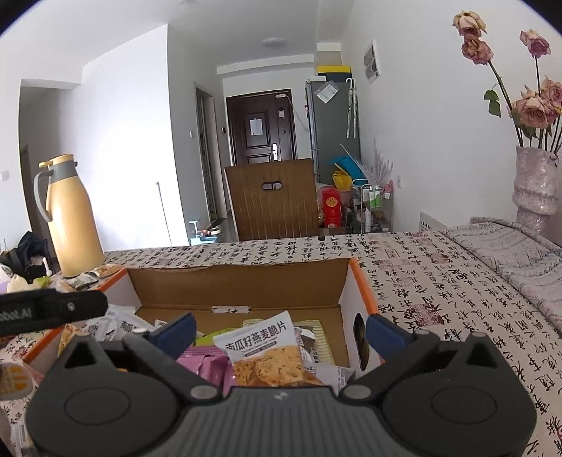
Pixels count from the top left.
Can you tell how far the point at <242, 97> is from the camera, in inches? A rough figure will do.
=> 161 in
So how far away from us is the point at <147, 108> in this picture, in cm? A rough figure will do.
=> 223 cm
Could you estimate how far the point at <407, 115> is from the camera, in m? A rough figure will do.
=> 1.35 m
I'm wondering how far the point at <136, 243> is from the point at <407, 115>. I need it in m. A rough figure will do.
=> 3.03 m
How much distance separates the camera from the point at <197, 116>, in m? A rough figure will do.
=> 3.07 m
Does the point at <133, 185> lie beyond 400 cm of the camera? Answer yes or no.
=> no
